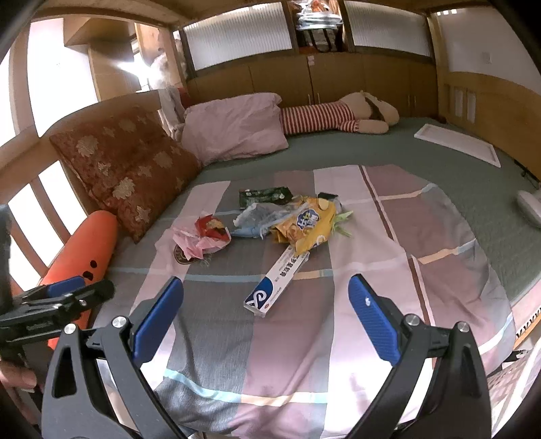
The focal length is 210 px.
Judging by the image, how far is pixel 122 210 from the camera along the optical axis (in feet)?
1.610

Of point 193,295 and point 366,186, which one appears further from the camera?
point 366,186

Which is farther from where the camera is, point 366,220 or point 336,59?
point 336,59

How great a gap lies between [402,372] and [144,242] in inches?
23.29

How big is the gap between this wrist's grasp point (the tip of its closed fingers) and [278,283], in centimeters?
18.8

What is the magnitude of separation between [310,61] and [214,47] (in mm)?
676

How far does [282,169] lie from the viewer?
0.686 metres

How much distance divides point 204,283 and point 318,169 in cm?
48.3

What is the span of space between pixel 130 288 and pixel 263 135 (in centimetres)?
75.9

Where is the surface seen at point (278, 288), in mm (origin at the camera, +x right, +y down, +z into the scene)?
(16, 103, 300)

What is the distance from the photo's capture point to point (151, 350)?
2.68 inches

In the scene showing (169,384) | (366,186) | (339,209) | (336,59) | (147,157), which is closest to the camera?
(169,384)

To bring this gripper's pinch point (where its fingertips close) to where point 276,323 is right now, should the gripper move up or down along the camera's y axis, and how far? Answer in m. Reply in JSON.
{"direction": "down", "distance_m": 0.113}

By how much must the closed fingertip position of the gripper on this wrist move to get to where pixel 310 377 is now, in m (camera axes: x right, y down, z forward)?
(0.052, 0.158, 0.069)

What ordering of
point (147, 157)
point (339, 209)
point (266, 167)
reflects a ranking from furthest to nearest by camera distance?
point (266, 167), point (147, 157), point (339, 209)

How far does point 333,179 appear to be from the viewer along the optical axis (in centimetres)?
56.4

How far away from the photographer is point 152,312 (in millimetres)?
77

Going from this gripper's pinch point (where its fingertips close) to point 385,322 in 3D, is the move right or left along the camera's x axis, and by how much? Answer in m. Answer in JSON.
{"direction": "right", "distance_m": 0.048}

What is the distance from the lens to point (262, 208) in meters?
0.398

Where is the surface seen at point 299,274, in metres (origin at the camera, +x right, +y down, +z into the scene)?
(0.053, 0.092, 0.338)

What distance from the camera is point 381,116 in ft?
2.846

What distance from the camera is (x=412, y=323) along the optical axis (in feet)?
0.203

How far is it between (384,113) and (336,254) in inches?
36.74

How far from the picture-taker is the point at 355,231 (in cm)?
38.4

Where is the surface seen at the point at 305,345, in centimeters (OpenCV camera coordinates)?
(4.9, 16.6, 23.7)

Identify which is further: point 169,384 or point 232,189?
point 232,189

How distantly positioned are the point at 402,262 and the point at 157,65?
167.0cm
